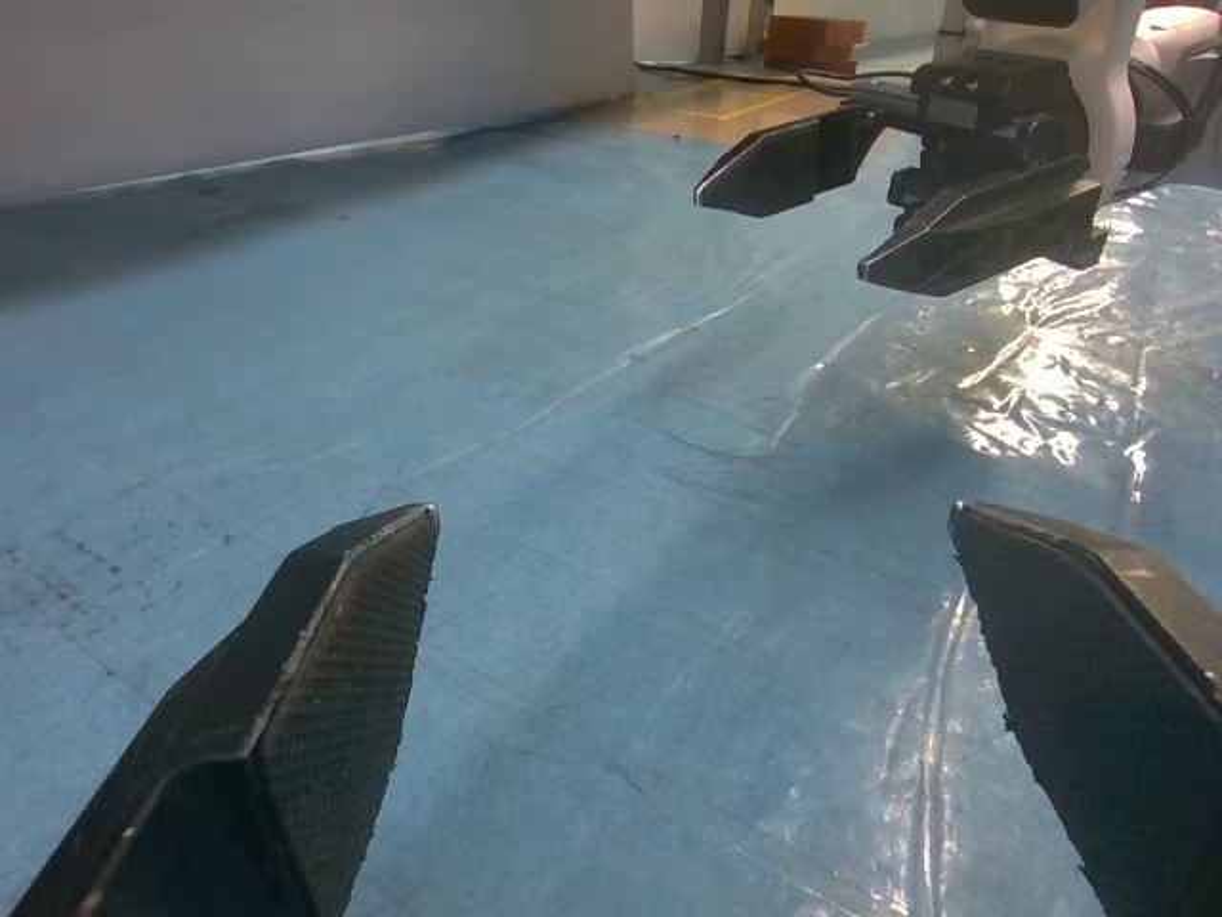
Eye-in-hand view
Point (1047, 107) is 9.8 centimetres above the floor.
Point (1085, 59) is 11.0 centimetres above the floor.
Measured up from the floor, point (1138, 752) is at 7.3 centimetres.
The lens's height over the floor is 13.1 centimetres.
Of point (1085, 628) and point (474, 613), point (1085, 628) is higher.
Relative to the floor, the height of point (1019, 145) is 8.9 centimetres.
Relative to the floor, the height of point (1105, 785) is 6.7 centimetres.
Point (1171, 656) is 8.2 centimetres above the floor.
